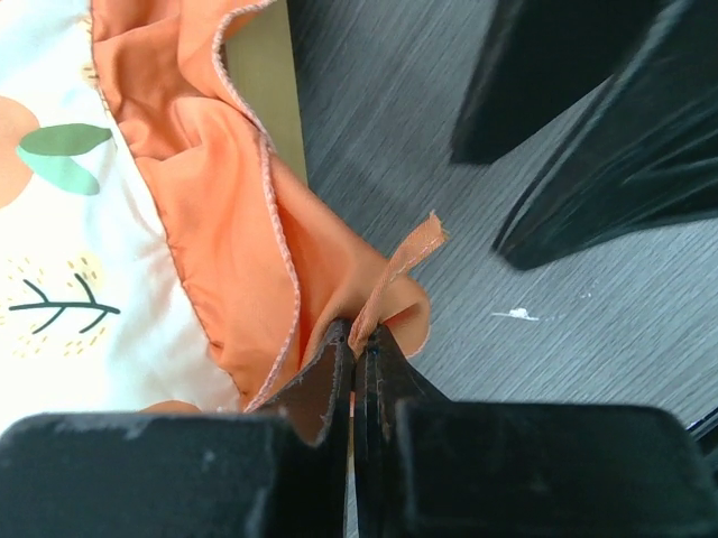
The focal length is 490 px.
> Distance of the spot at pixel (139, 451) from the lens? Report lengths in inches. Number only.
1.3
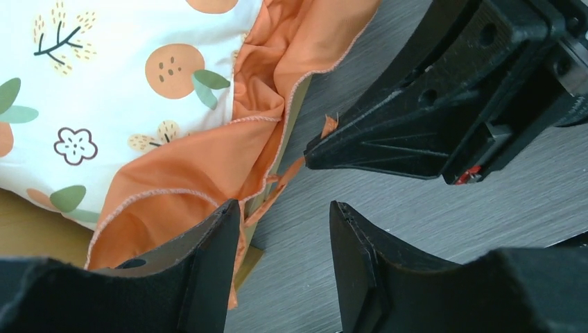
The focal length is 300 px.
> Distance of the spot at pixel (484, 97) from the lens? Report lengths in inches. Number only.
4.9
